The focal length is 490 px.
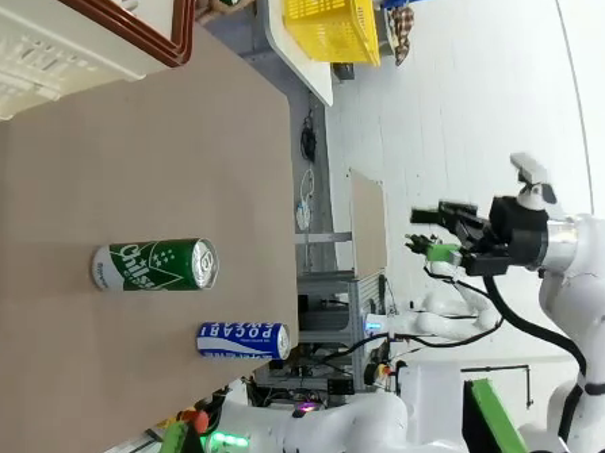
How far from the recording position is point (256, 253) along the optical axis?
930 mm

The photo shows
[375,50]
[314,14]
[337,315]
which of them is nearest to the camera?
[314,14]

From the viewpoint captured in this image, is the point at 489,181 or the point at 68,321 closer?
the point at 68,321

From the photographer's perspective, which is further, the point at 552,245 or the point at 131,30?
the point at 552,245

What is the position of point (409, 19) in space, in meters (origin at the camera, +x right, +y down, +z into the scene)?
(1.012, -1.977, 4.312)

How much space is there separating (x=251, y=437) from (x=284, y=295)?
1.023ft

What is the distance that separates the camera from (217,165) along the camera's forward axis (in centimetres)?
79.4

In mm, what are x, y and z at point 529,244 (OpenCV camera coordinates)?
(300, 21, 599)

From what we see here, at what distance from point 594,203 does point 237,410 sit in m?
3.993

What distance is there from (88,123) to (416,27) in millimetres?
4731

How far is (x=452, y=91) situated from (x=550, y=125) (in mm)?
985

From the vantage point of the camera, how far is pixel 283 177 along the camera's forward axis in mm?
1098

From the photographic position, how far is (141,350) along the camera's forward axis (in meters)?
0.569

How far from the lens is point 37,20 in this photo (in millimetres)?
226

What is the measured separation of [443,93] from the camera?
4477mm

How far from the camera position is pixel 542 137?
4.061 metres

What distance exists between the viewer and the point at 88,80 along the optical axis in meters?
0.325

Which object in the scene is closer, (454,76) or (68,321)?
(68,321)

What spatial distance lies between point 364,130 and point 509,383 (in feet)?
9.117

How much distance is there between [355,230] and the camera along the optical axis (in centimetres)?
276.1

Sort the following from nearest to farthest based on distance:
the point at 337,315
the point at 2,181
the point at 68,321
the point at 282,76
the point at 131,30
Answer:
the point at 131,30 → the point at 2,181 → the point at 68,321 → the point at 337,315 → the point at 282,76

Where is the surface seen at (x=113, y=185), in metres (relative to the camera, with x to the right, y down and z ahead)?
(-0.221, -0.049, 0.542)

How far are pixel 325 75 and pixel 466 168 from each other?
10.413 feet
